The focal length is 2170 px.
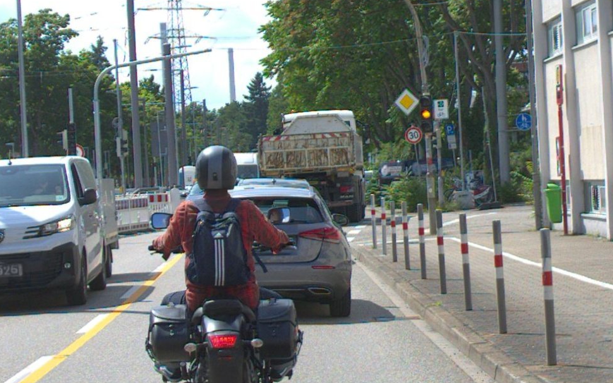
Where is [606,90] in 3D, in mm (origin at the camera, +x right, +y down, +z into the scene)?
(5422, -1802, 39104)

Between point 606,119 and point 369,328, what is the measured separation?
60.8ft

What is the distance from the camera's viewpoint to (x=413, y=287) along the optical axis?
27907 millimetres

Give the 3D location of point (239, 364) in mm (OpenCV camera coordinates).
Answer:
(-349, 892, 11233)

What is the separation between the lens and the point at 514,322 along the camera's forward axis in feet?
65.8

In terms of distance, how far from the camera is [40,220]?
87.8ft

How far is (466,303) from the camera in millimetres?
23155

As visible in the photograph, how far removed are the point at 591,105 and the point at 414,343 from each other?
21.9 m

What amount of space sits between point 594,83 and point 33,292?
1688cm

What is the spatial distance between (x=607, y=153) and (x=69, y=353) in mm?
21738

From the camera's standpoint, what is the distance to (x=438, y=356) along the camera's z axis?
1815 cm

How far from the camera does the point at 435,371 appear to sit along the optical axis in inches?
655

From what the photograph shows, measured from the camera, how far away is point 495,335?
18809mm

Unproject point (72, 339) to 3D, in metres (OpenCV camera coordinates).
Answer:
(-2.28, 1.43, 21.13)

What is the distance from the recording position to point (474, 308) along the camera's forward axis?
2227 centimetres

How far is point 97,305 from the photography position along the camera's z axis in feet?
88.5

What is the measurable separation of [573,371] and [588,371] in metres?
0.11
